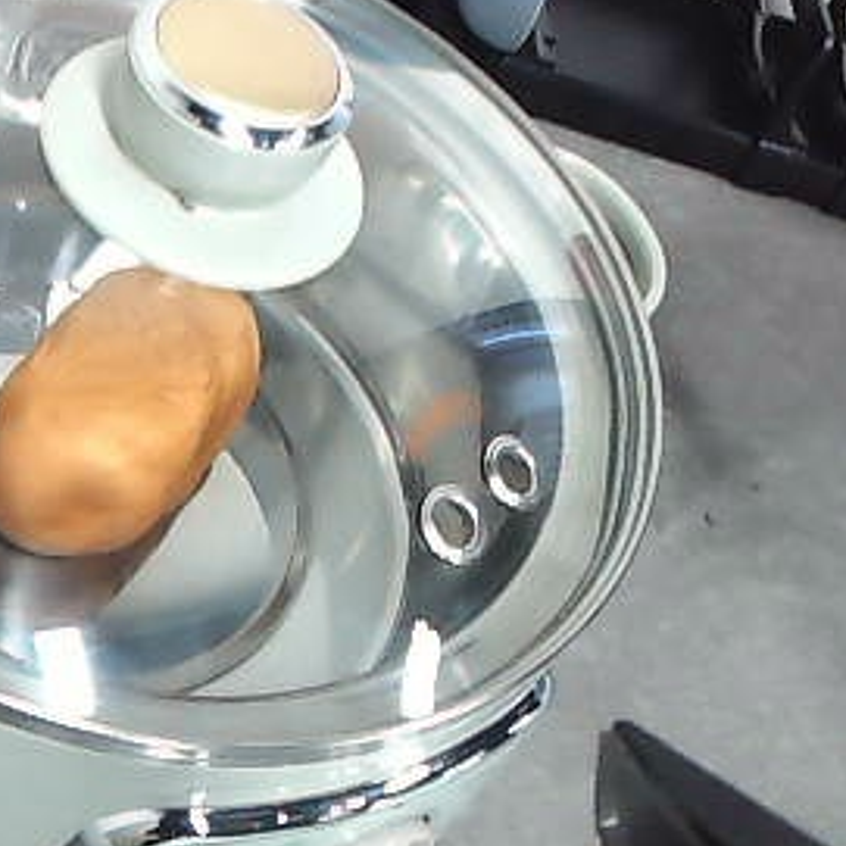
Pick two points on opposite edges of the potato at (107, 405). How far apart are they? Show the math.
True span ≈ 5.3 cm
Edge pixels: (28, 352), (204, 470)
Span in the image = √((204 − 28)² + (470 − 352)²) = 212 px
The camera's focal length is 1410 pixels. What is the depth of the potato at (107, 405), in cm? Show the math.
Depth = focal length × true span ÷ span in the image = 1410 × 5.3 ÷ 212 = 35.2 cm
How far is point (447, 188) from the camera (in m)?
0.392
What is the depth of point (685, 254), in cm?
61.3
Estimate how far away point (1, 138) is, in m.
0.396
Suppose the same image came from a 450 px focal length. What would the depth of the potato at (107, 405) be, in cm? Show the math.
Depth = focal length × true span ÷ span in the image = 450 × 5.3 ÷ 212 = 11.2 cm
